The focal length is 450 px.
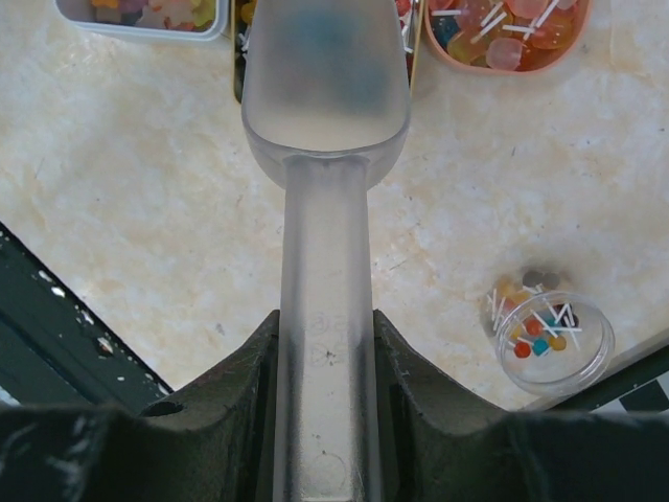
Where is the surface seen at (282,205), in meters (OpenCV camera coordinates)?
(-0.041, -0.036, 0.362)

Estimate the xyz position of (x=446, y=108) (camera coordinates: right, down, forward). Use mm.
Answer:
(83, -106, 334)

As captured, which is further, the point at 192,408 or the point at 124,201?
the point at 124,201

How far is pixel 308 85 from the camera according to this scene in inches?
5.12

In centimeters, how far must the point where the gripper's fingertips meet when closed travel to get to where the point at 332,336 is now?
3.8

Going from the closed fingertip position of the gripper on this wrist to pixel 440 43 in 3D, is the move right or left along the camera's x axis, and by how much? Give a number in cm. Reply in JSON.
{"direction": "right", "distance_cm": 7.2}

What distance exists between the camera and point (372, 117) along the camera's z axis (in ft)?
0.433

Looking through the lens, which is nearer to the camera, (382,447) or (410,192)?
(382,447)

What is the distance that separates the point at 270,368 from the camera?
96mm

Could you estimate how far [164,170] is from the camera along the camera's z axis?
1.166ft

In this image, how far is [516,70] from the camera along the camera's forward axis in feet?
0.957

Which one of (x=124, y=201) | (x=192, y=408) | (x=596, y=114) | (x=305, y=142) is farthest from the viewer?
(x=124, y=201)

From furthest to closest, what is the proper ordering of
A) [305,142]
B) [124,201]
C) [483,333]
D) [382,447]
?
[483,333] → [124,201] → [305,142] → [382,447]

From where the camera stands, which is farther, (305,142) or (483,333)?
(483,333)

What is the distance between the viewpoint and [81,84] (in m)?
0.336

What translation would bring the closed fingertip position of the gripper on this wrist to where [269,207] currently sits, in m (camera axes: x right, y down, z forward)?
(-0.051, -0.056, 0.214)

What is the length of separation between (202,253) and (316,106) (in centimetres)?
27.2

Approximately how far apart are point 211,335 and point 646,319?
1.250 feet

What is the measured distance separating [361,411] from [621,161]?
1.110 ft

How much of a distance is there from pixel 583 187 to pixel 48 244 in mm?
437

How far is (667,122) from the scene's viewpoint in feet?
1.091

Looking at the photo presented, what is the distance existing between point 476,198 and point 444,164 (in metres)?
0.037

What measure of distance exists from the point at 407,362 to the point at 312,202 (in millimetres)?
51

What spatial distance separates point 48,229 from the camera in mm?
374

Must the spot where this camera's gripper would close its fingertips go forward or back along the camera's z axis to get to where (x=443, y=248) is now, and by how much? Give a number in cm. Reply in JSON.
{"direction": "forward", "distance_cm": 22.0}

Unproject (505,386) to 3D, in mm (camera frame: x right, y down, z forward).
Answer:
(157, 124, 410)

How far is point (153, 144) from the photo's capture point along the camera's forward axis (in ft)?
1.146
